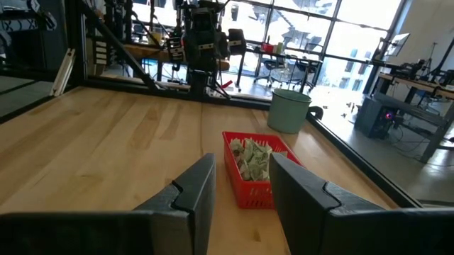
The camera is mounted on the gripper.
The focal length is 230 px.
(1) tool tip to the red basket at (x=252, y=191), distance please
(1) 8 inches (2) 13 inches
Solution: 1
